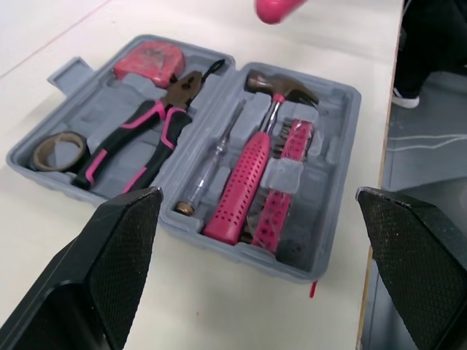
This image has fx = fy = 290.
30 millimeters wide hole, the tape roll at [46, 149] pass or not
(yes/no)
No.
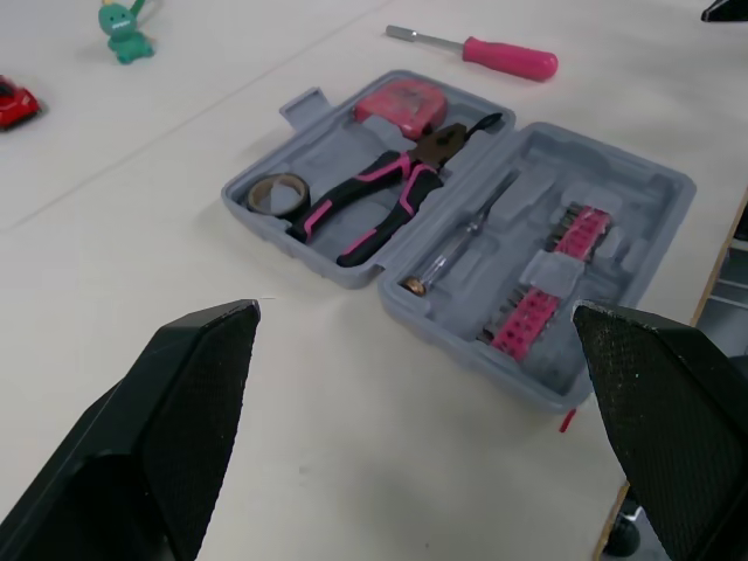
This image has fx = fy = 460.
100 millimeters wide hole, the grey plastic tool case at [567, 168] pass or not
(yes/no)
No.
